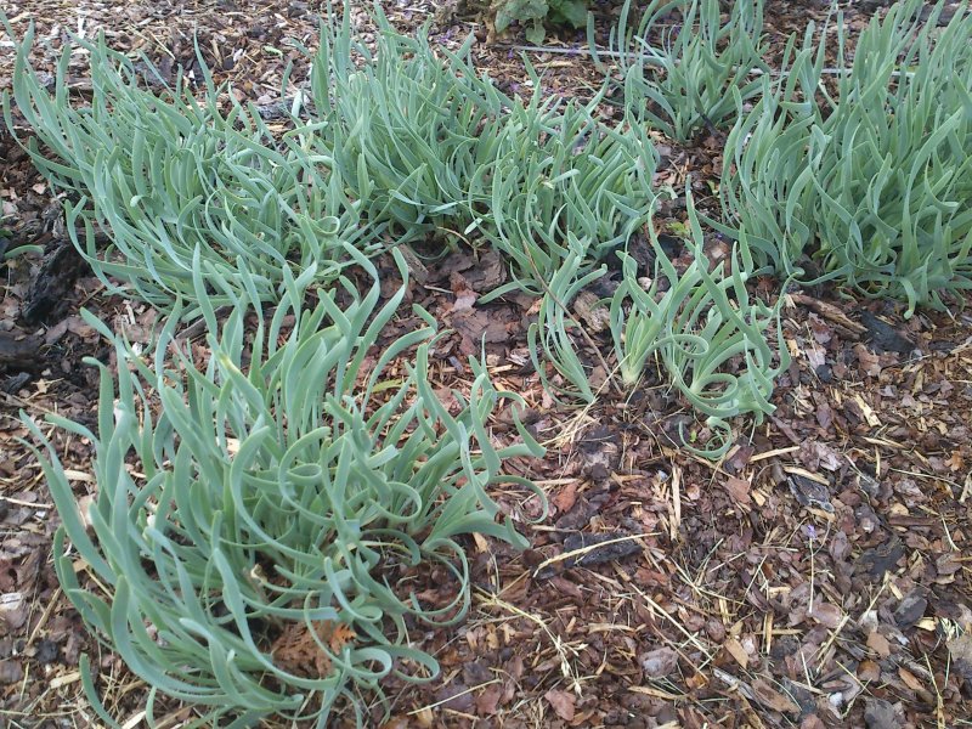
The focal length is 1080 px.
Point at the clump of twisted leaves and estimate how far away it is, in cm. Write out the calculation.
Pixel: (701, 334)
Edges: (650, 230), (759, 422)
Size in pixels = √((759 - 650)² + (422 - 230)²) = 221 px
Physical size ≈ 22.0 cm
Distance from the camera = focal length · physical size / size in pixels = 1080 · 22.0 / 221 = 107.5 cm
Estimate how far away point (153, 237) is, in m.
1.098
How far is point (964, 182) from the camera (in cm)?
116.8
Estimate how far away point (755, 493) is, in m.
1.069
